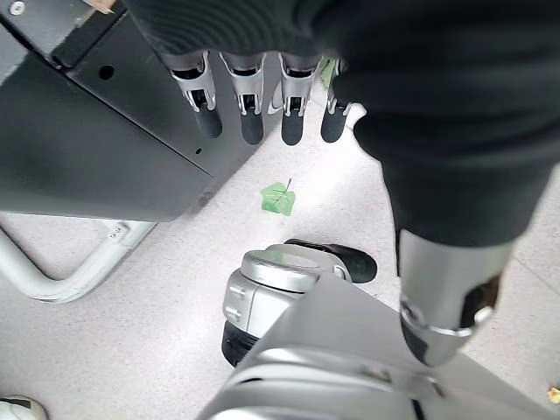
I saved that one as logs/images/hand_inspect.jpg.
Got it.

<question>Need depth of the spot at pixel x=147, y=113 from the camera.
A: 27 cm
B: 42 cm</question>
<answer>A: 27 cm</answer>
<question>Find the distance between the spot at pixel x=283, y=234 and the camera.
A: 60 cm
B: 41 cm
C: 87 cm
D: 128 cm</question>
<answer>A: 60 cm</answer>
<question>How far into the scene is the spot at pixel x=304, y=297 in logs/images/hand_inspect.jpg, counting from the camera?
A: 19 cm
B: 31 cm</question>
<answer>A: 19 cm</answer>
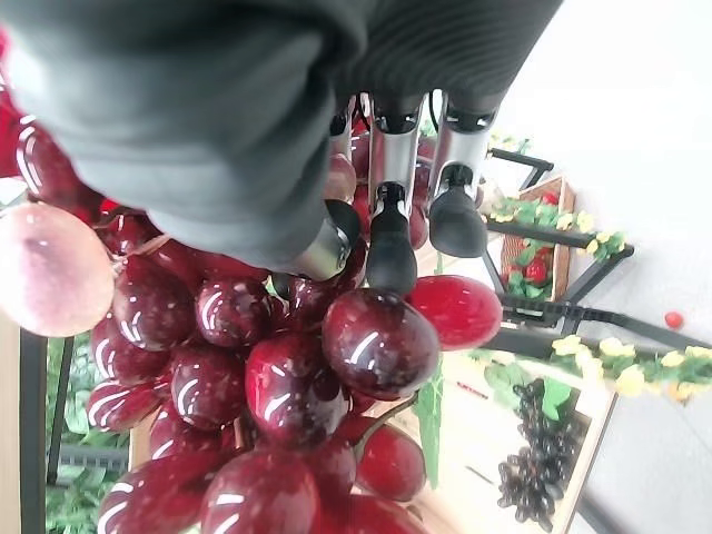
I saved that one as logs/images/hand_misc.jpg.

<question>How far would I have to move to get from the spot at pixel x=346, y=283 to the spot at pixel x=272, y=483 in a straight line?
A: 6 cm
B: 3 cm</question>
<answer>A: 6 cm</answer>
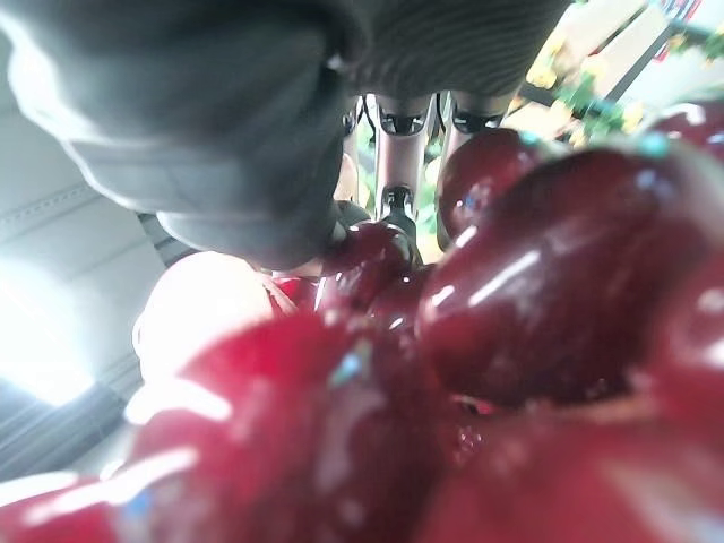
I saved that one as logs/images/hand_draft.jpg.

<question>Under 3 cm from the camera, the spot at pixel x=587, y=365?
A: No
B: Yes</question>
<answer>A: No</answer>
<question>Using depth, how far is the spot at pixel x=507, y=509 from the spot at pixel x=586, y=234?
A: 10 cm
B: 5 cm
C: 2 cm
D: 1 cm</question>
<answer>B: 5 cm</answer>
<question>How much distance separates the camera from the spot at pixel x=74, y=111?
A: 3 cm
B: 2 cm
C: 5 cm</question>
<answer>C: 5 cm</answer>
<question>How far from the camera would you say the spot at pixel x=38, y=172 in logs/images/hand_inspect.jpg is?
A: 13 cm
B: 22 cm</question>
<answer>B: 22 cm</answer>
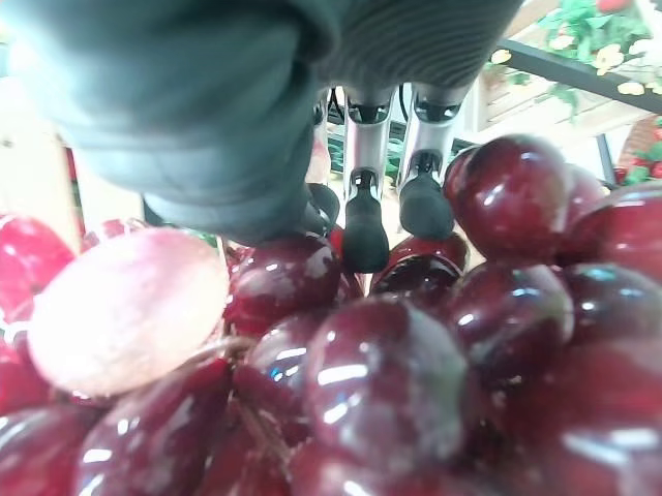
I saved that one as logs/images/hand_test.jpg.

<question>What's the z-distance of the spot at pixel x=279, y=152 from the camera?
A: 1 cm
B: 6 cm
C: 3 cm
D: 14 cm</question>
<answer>B: 6 cm</answer>
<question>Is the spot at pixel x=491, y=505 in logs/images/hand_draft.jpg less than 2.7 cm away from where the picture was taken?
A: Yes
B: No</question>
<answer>B: No</answer>
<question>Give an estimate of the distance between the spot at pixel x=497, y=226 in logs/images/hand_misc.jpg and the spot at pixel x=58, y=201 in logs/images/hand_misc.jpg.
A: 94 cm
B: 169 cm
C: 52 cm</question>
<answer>A: 94 cm</answer>
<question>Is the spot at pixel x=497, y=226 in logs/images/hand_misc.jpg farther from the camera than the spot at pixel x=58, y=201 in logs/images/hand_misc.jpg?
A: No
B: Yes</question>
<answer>B: Yes</answer>
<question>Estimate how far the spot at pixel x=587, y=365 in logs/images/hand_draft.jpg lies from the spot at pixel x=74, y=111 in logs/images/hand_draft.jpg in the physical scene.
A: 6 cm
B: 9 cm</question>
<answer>B: 9 cm</answer>
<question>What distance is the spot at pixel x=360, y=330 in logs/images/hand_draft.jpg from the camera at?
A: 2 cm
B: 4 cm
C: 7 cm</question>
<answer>C: 7 cm</answer>
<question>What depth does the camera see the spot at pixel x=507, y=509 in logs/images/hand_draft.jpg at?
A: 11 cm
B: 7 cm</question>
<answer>B: 7 cm</answer>
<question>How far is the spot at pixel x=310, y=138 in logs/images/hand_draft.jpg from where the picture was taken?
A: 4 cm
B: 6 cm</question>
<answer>B: 6 cm</answer>
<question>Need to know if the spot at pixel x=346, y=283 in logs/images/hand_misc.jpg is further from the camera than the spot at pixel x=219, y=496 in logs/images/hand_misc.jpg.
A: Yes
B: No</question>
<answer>A: Yes</answer>
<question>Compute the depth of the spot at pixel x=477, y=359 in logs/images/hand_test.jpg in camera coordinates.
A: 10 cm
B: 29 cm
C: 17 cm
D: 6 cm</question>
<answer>D: 6 cm</answer>
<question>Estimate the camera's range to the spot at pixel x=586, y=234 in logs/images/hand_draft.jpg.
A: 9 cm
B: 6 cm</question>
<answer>B: 6 cm</answer>
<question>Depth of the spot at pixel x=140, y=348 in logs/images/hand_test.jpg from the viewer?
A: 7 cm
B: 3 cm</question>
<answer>A: 7 cm</answer>
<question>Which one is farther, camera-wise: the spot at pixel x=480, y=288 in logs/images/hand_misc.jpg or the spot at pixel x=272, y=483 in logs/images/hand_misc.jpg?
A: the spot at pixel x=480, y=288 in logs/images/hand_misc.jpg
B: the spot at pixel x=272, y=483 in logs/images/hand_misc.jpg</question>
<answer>A: the spot at pixel x=480, y=288 in logs/images/hand_misc.jpg</answer>
